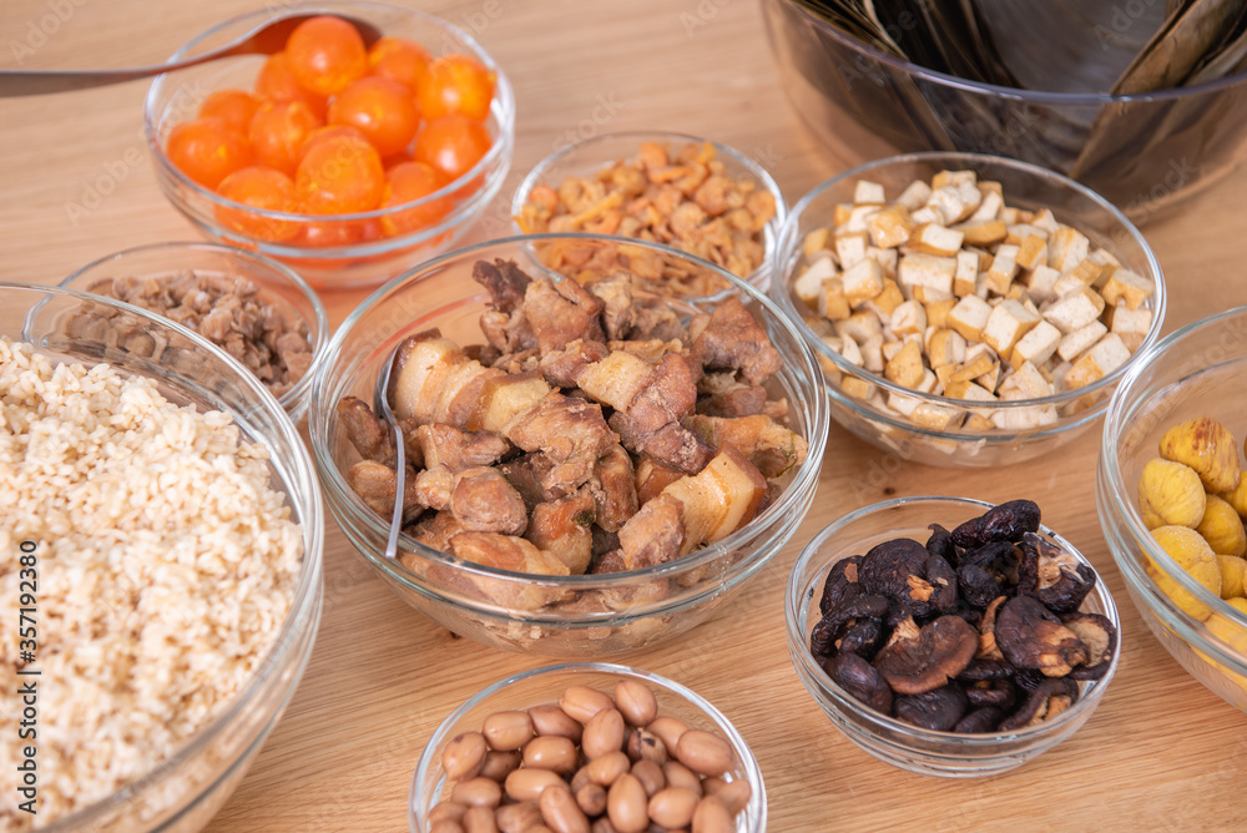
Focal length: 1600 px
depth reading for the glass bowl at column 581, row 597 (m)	0.518
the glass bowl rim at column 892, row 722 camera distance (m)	0.505
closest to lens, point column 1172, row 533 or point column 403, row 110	point column 1172, row 533
